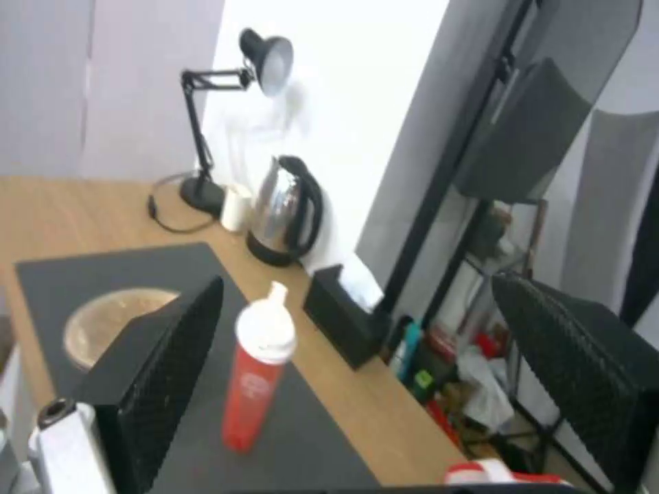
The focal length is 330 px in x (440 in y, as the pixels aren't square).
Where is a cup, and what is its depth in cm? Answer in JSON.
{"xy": [237, 206], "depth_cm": 99.5}
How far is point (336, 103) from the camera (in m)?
0.965
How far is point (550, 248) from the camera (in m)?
2.619
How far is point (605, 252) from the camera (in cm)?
136.6
